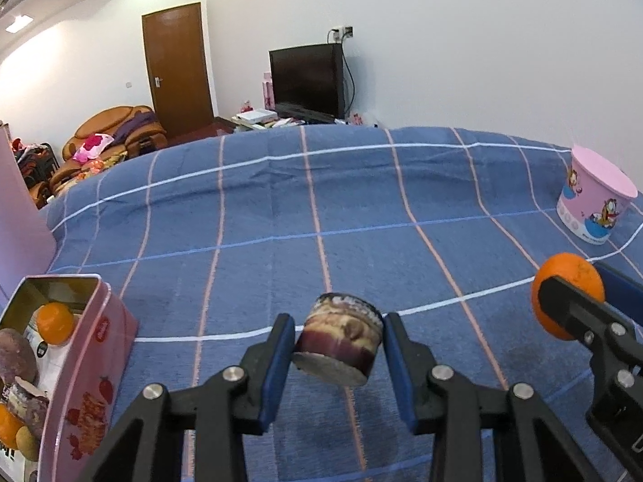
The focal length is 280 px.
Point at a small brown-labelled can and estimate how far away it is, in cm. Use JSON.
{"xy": [340, 342], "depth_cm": 9.7}
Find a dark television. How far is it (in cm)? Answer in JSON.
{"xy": [307, 79], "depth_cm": 140.6}
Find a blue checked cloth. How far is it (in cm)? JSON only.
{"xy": [345, 194], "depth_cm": 25.8}
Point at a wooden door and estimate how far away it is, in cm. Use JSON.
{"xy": [178, 66], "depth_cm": 273.6}
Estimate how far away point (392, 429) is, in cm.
11.5
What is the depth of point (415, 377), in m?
0.076
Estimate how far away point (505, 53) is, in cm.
66.3
